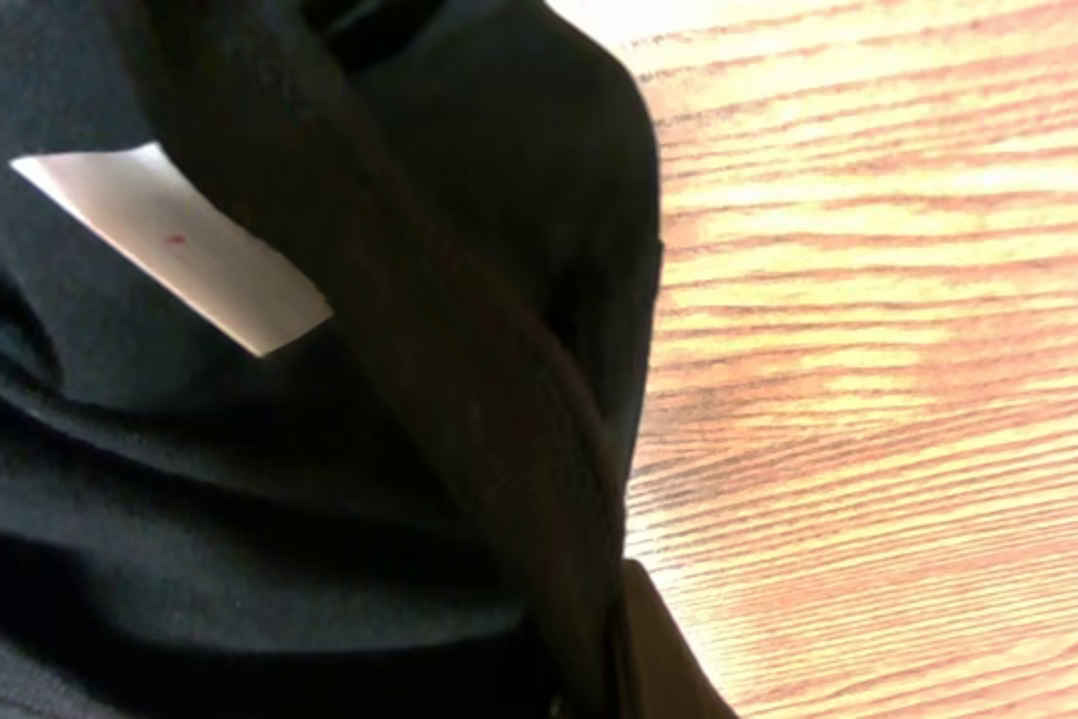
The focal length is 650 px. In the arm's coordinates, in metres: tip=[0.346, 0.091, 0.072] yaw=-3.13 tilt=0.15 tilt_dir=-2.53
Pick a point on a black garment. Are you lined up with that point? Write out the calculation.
Black garment: pixel (230, 568)
Where the gripper would land: (561, 407)
Offset right in the picture: about -0.088 m
Offset up in the picture: about -0.044 m
Picture right, in the arm's axes = (cos(yaw), sin(yaw)) = (cos(-3.13), sin(-3.13)) = (-1.000, -0.012)
Picture up, in the arm's axes = (-sin(yaw), cos(yaw)) = (0.012, -1.000)
Move = offset right * picture right + offset up * picture up = -0.088 * (-1.000, -0.012) + (-0.044) * (0.012, -1.000) = (0.087, 0.045) m
New position = tip + move = (0.346, 0.091) + (0.087, 0.045) = (0.433, 0.136) m
Distance to move = sqrt(0.087^2 + 0.045^2) = 0.098 m
Lined up (within 0.02 m)? 0.098 >= 0.02, so no
